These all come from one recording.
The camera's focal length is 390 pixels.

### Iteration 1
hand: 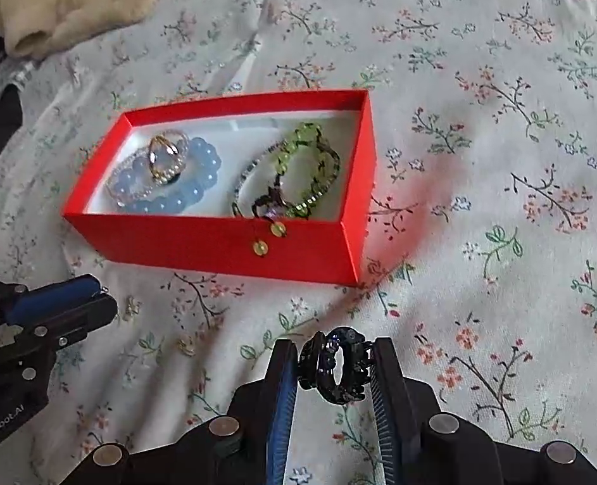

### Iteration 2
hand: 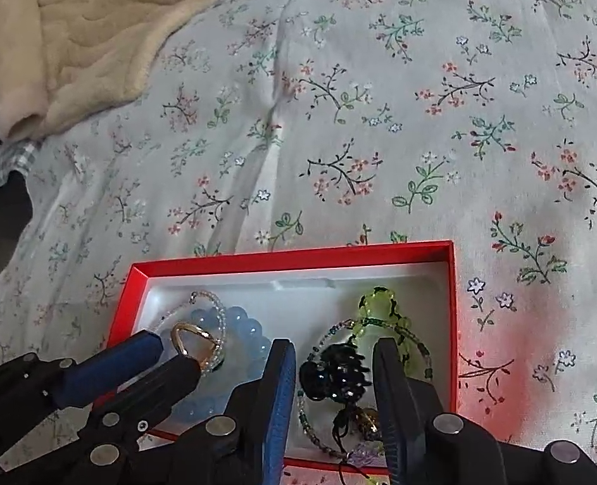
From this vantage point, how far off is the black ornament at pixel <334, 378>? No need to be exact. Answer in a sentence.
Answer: Its depth is about 15 cm.
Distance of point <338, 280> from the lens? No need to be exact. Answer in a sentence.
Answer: The camera is 18 cm from point <338, 280>.
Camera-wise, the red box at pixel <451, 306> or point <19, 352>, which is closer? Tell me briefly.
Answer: Closer: the red box at pixel <451, 306>
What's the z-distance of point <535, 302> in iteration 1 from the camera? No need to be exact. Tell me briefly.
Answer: About 17 cm.
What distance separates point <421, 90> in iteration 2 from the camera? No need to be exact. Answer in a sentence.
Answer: I'd say 27 cm.
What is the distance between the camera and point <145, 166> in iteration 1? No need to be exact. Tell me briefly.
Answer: 24 cm.
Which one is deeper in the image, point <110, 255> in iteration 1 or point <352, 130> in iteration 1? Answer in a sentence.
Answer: Point <110, 255> in iteration 1 is deeper.
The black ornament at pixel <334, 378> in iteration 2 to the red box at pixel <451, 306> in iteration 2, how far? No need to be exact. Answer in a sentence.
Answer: That's roughly 6 cm.
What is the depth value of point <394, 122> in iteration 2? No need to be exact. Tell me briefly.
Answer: 27 cm.
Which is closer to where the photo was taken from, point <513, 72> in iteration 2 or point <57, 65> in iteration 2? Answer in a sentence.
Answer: Point <513, 72> in iteration 2 is nearer.
